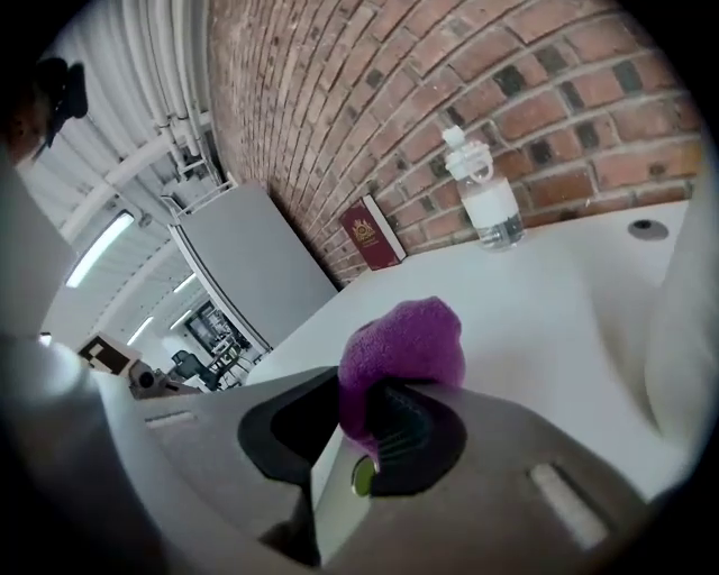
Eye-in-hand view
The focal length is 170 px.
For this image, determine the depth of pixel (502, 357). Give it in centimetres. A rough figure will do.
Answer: The depth is 11 centimetres.
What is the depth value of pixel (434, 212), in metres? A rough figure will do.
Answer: I'd estimate 0.36 metres.
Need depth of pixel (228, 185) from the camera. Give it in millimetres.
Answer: The camera is 1200 millimetres from pixel (228, 185).
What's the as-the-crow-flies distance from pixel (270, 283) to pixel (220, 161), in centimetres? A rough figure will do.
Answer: Approximately 205 centimetres.
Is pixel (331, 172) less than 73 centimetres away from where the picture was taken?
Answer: Yes
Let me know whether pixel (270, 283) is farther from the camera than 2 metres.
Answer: No
